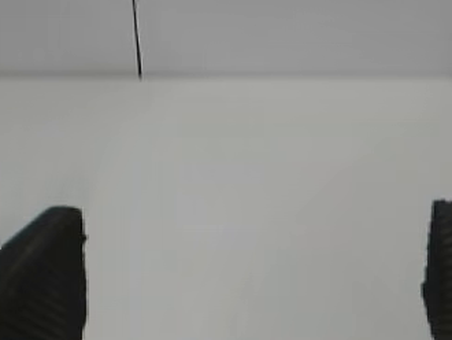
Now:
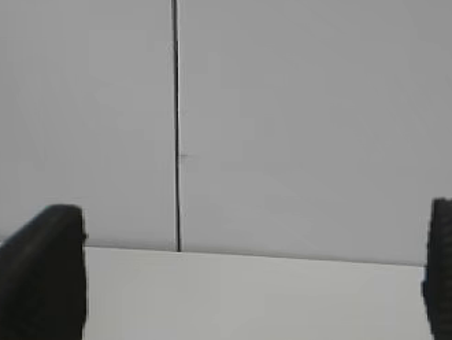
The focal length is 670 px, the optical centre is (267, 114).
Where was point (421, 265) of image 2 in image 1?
[335, 67]
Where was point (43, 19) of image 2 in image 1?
out of view
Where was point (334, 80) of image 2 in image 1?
out of view
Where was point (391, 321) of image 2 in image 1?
[310, 99]
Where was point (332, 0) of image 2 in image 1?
out of view
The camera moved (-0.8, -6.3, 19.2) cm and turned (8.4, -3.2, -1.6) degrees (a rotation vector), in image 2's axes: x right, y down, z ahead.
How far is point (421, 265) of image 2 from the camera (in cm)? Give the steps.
Match in image 1: (335, 67)
Lens distortion: small
Without the rotation = (335, 67) rotated by (-8.4, 3.2, 1.6) degrees = (373, 168)
Shift in y = 168 − 265 = -97 px
Pixels from centre = 168 − 114 = 54 px
Depth = (focal length × move down − pixels from centre × move ahead) ÷ shift = (670 × (-6.3) − 54 × 19.2) ÷ (-97) = (-4221 − 1036.8) ÷ (-97) = -5257.8 ÷ (-97) = 54.2 cm
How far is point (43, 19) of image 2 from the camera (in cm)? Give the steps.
Match in image 1: out of view, so can't triangulate
Estimated depth ≈ 47.5 cm
